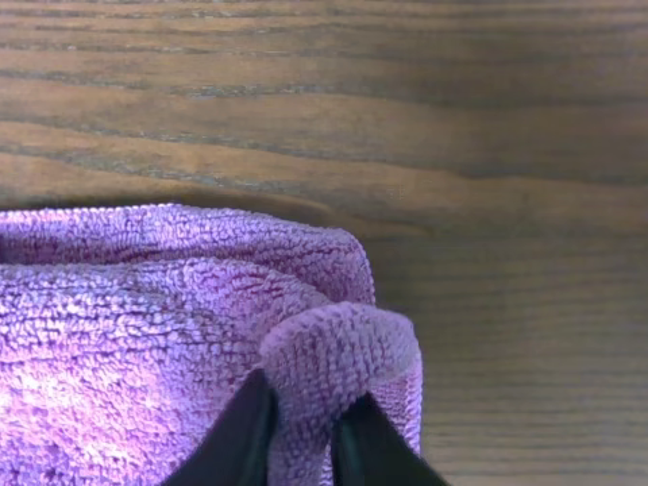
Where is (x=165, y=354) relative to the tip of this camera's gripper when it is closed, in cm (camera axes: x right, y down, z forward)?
(-4.0, -0.2, 3.0)

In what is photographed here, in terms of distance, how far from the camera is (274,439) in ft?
0.254

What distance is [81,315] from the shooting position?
12.4 cm

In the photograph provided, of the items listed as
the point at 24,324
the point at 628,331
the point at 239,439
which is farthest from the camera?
the point at 628,331

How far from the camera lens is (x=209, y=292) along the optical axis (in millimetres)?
128

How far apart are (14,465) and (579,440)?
17.8 centimetres

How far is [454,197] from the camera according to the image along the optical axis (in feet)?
0.499

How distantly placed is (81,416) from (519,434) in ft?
0.445

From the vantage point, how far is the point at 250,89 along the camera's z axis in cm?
15.6

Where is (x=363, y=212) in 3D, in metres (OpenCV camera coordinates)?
(0.013, -0.010, 0.150)

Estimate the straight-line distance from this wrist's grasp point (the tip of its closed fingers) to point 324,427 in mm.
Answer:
18

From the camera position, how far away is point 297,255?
0.453 ft

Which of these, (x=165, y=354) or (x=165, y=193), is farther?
(x=165, y=193)

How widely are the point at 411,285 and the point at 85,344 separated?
102mm

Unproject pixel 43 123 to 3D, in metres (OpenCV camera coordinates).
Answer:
(-0.102, -0.043, 0.152)

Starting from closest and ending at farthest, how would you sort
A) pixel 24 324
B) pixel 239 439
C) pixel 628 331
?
1. pixel 239 439
2. pixel 24 324
3. pixel 628 331

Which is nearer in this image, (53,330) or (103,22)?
(53,330)

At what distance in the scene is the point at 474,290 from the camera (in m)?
0.147

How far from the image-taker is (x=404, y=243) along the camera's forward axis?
0.149 metres

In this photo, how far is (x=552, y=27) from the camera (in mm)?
164

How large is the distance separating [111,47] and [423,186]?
0.125 meters

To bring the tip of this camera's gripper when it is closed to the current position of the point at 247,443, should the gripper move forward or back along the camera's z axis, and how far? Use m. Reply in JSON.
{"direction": "back", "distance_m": 0.029}

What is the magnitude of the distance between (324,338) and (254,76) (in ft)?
0.364

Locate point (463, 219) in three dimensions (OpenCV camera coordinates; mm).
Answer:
(47, -8, 151)

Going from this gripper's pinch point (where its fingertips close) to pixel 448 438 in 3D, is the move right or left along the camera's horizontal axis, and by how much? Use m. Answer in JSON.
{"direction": "right", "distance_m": 0.045}

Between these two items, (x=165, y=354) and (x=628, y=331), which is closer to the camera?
(x=165, y=354)
